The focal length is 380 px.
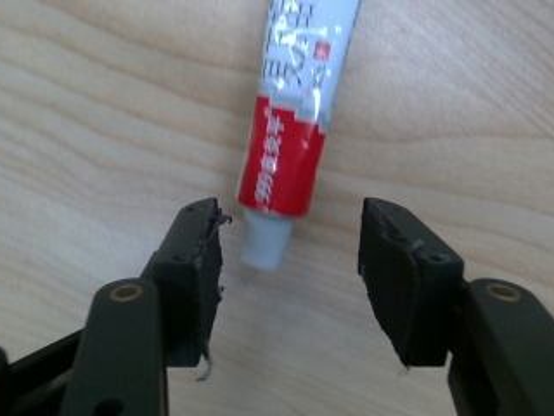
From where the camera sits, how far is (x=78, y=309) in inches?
5.18

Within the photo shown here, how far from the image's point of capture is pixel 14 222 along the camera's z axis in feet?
0.393

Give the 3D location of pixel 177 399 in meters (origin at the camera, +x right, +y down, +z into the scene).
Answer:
(-0.040, 0.076, 0.147)

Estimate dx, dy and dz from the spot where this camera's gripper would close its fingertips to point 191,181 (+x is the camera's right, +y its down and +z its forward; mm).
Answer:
(-31, -15, 4)

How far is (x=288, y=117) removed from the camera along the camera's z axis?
93 millimetres

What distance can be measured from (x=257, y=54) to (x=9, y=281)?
11.4 centimetres

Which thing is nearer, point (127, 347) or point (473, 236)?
point (127, 347)

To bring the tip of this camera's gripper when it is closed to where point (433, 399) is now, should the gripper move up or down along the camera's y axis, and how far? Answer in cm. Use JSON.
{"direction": "down", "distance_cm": 6.9}

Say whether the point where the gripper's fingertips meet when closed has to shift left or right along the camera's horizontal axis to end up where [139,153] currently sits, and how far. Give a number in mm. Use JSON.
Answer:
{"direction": "left", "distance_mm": 46}

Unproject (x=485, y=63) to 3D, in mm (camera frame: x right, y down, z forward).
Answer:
(59, -41, 108)

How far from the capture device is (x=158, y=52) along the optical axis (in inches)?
4.09

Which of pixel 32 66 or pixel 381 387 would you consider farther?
pixel 381 387

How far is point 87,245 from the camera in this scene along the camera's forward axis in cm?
12.3

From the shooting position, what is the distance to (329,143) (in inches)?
4.51

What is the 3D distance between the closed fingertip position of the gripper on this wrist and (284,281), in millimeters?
26

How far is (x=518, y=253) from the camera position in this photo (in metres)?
0.130

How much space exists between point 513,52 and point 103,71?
0.380 ft

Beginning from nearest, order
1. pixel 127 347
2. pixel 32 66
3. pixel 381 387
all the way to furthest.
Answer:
pixel 127 347 < pixel 32 66 < pixel 381 387

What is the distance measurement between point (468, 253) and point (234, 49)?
0.100 metres

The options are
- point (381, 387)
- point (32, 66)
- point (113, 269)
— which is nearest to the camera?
point (32, 66)

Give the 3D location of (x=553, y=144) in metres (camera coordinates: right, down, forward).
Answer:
(0.084, -0.019, 0.117)

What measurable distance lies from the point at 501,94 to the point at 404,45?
33 millimetres

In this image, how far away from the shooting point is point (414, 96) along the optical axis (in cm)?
11.1

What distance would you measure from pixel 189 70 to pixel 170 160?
27mm

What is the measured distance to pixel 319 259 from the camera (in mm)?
128

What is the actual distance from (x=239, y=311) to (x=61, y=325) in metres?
0.066

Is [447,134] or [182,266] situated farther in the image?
[447,134]
